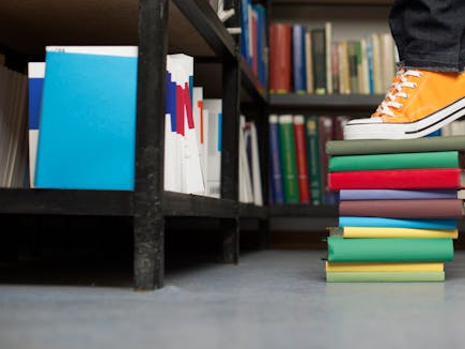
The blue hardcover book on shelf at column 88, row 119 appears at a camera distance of 7.7ft.
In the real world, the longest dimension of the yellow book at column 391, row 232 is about 0.8ft.
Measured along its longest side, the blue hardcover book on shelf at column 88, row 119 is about 0.8ft.
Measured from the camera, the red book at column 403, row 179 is 8.4ft away.
